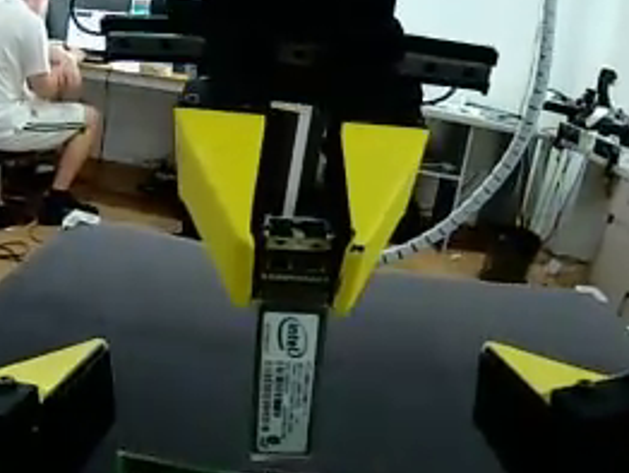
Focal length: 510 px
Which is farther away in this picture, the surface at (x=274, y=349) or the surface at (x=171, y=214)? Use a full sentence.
Checking the surface at (x=274, y=349) against the surface at (x=171, y=214), the farther from the camera turns out to be the surface at (x=171, y=214).
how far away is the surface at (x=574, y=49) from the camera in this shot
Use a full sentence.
The surface at (x=574, y=49) is at a depth of 253 centimeters.
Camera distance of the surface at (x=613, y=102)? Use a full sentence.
From the look of it, the surface at (x=613, y=102) is 256 centimeters from the camera.
